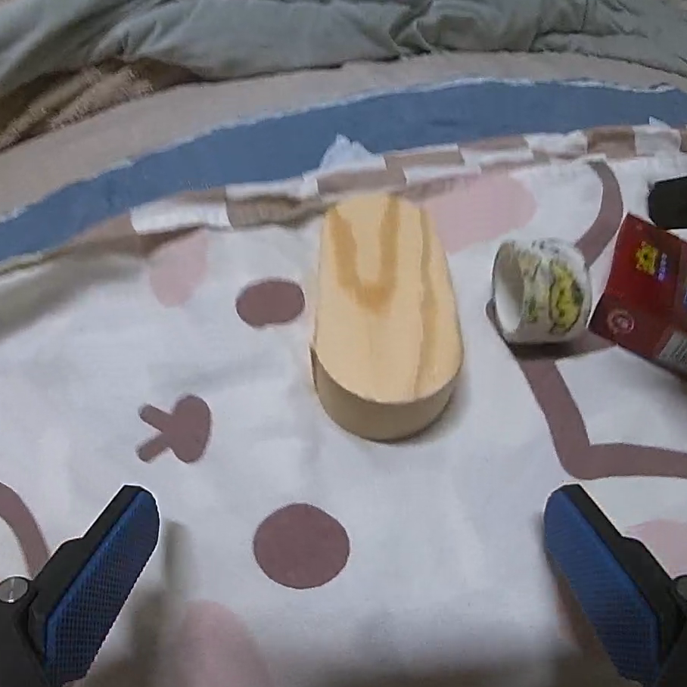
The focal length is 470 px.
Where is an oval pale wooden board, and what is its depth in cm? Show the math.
Location: (387, 332)
Edges: (315, 317), (457, 317)
Span in the image = 457 - 315 = 142 px
True span: about 4.2 cm
Depth = focal length * true span / span in the image = 470 * 4.2 / 142 = 13.9 cm
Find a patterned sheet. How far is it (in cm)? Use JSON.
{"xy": [349, 632], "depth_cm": 10.0}
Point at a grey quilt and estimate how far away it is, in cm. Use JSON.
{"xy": [219, 14], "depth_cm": 33.1}
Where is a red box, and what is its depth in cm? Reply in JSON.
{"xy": [682, 308], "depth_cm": 13.1}
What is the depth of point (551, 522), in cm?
10.5
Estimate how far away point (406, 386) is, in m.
0.122
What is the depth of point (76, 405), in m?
0.143
